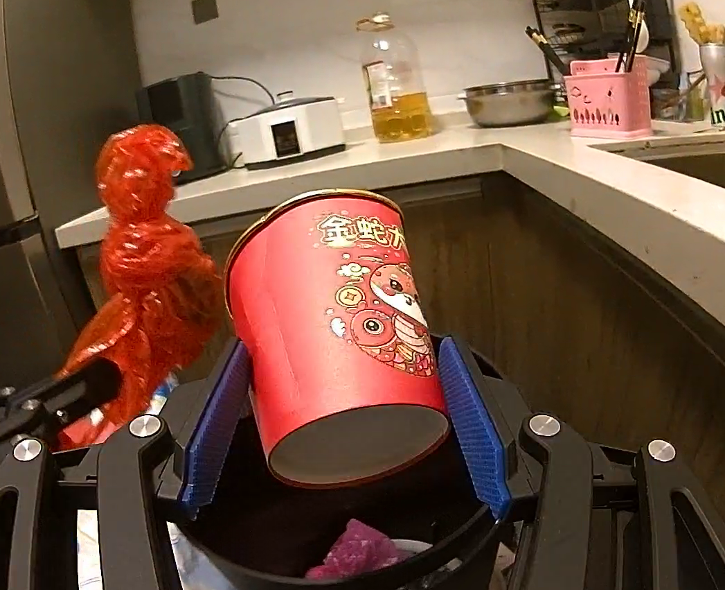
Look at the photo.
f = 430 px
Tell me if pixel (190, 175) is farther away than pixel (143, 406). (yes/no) Yes
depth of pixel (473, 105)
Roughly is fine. 994 mm
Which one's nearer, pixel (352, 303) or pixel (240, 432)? Pixel (352, 303)
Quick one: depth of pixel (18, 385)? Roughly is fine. 860 mm
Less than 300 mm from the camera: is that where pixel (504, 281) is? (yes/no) No
